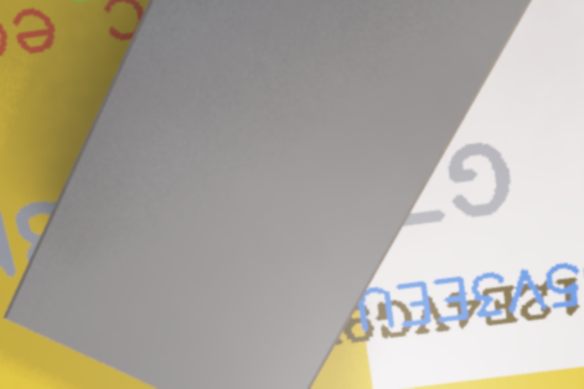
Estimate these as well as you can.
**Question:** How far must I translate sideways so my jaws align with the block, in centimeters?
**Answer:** left by 0.5 centimetres

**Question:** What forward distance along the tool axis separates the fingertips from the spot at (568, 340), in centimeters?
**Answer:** ~5.2 centimetres

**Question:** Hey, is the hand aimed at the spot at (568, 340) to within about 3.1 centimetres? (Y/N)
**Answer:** N

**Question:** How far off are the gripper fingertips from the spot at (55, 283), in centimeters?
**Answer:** ~5.2 centimetres

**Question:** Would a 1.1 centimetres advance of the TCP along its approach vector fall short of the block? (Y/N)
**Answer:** Y

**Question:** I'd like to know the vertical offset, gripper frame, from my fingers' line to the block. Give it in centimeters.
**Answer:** up by 3.3 centimetres

